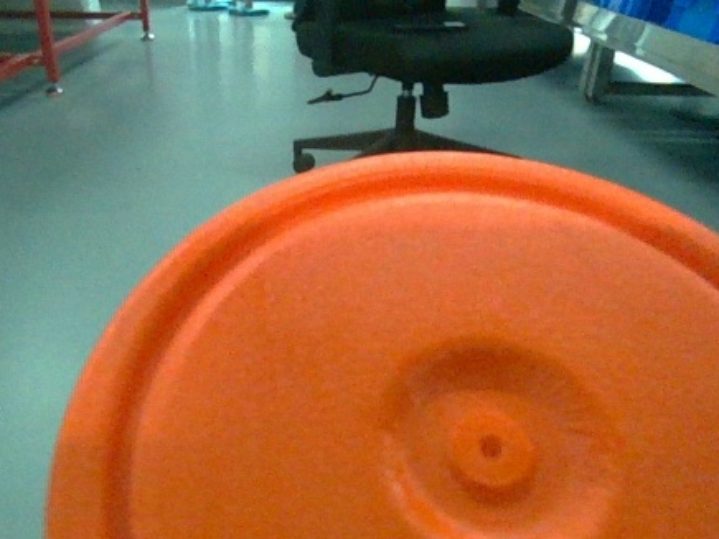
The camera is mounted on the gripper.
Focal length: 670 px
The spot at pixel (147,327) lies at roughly 8.1 centimeters from the camera.
